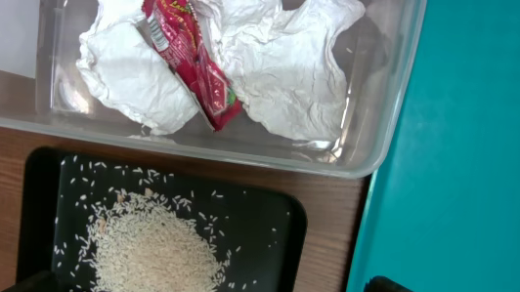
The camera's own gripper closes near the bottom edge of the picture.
How far are the gripper fingertips from the red wrapper?
[a] 238 millimetres [b] 116 millimetres

a

Distance between end-effector fingertips and the black tray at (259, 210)?
[a] 124 millimetres [b] 212 millimetres

b

